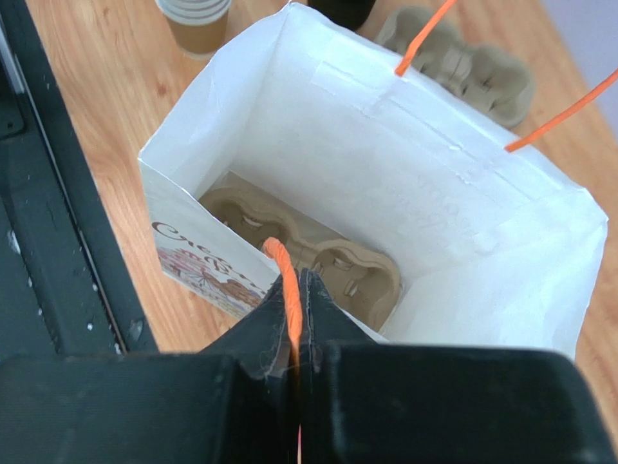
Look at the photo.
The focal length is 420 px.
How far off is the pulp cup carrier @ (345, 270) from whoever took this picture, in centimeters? about 43.9 centimeters
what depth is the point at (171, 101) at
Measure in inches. about 20.7 inches
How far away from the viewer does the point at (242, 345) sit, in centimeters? about 8.0 centimeters
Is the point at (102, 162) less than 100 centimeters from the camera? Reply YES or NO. YES
